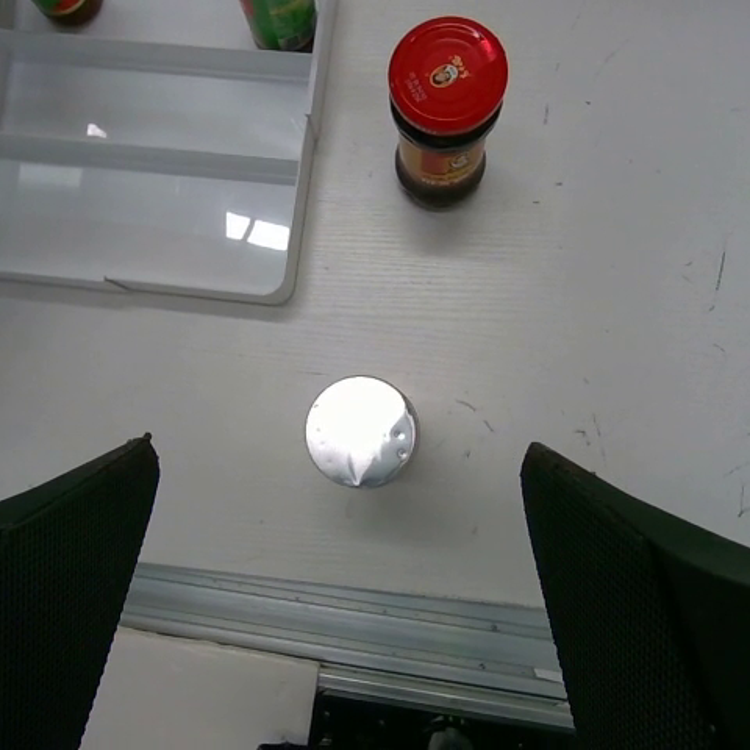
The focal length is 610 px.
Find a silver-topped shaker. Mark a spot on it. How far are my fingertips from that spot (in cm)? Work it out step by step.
Where the fingertips would meet: pixel (336, 452), depth ≈ 14.9 cm
Silver-topped shaker: pixel (360, 432), depth ≈ 30.7 cm
Forward = object depth − fingertip depth = 30.7 − 14.9 = 15.8 cm
Right of the fingertips ≈ 0.5 cm
Down from the fingertips ≈ 0.7 cm
Total distance = √(forward² + right² + down²) = √(15.8² + 0.5² + 0.7²) = 15.8 cm
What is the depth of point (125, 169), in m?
0.485
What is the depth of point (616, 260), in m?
0.452
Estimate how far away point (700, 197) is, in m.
0.449
